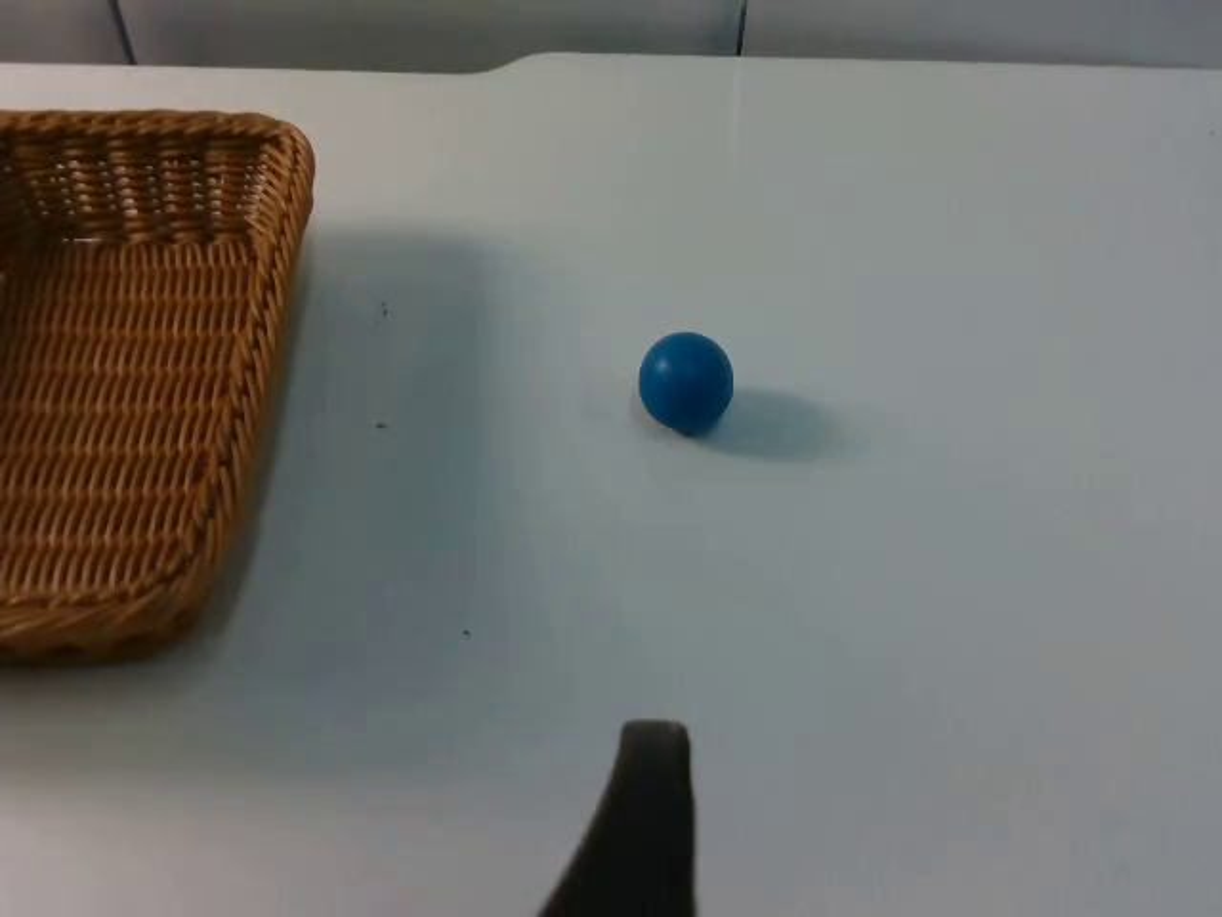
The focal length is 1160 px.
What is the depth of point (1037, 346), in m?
0.578
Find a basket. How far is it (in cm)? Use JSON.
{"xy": [266, 287], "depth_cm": 52.5}
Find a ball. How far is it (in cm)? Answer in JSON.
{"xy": [686, 381], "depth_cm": 50.3}
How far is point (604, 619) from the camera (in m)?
0.466
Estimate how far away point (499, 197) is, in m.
0.651
